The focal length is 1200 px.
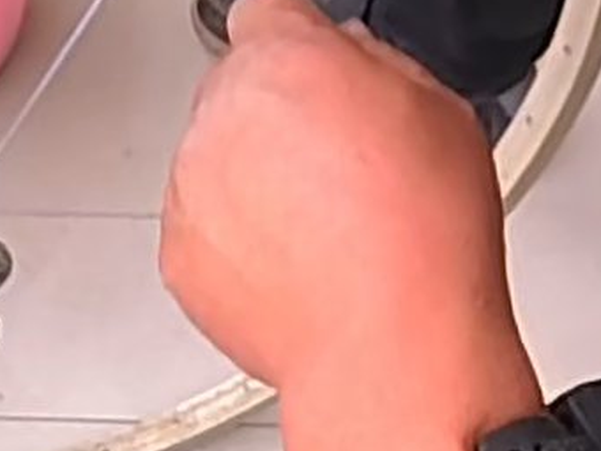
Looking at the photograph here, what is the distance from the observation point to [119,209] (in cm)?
85.8

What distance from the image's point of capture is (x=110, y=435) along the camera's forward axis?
76.9 cm

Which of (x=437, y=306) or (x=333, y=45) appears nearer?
(x=437, y=306)

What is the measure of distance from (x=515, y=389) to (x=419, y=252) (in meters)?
0.041

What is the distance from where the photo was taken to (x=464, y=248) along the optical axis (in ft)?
0.971

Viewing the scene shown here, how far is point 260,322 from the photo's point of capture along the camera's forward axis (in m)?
0.312

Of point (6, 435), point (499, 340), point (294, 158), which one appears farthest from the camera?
point (6, 435)

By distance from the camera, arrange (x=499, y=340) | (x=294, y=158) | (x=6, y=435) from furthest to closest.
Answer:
1. (x=6, y=435)
2. (x=294, y=158)
3. (x=499, y=340)

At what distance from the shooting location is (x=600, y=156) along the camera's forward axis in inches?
34.14

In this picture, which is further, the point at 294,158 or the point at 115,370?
the point at 115,370

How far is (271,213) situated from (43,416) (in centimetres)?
50.6

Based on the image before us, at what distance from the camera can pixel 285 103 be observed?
31.1 cm

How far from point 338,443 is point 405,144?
79mm

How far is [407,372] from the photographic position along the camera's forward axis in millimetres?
270

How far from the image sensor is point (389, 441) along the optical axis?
0.262m

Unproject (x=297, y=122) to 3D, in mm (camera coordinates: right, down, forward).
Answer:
(-1, -26, 309)

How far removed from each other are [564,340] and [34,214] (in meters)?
0.374

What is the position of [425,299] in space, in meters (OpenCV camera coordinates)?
(0.028, 0.017, 0.283)

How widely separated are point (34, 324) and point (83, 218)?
89mm

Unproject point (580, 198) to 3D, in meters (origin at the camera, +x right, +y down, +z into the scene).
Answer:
(0.189, -0.017, 0.864)

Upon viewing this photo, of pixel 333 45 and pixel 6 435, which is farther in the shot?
pixel 6 435

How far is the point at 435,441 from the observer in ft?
0.846

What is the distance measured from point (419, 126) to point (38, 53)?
0.657 meters
